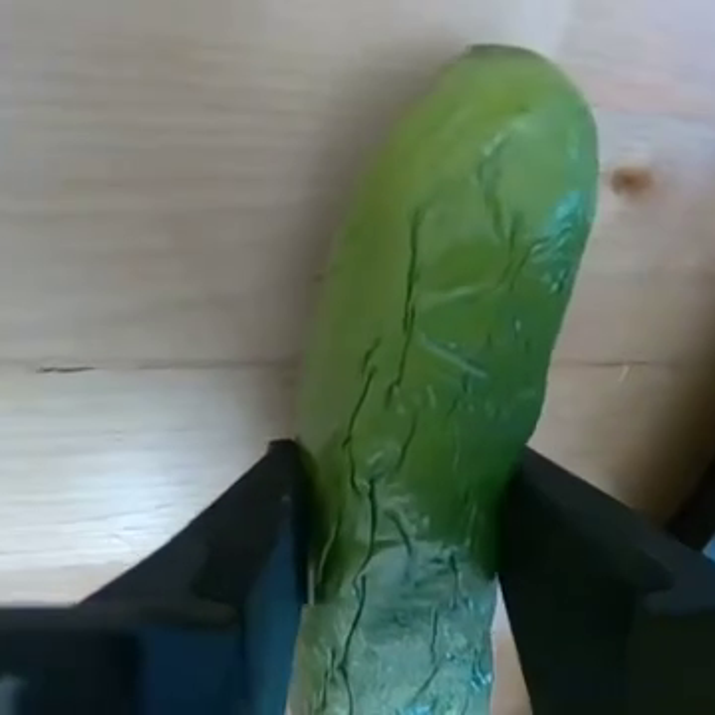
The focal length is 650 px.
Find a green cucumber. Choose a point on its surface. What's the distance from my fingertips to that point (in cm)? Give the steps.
Where the fingertips would meet: pixel (387, 465), depth ≈ 10.9 cm
Green cucumber: pixel (439, 340), depth ≈ 7.9 cm
Forward = object depth - fingertip depth = 7.9 - 10.9 = -3.0 cm
Right of the fingertips ≈ 0.4 cm
Down from the fingertips ≈ -2.0 cm
Total distance = √(forward² + right² + down²) = √((-3.0)² + 0.4² + (-2.0)²) = 3.6 cm
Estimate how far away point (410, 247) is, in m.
0.076
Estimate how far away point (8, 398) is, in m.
0.099
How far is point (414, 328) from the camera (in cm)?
7.9
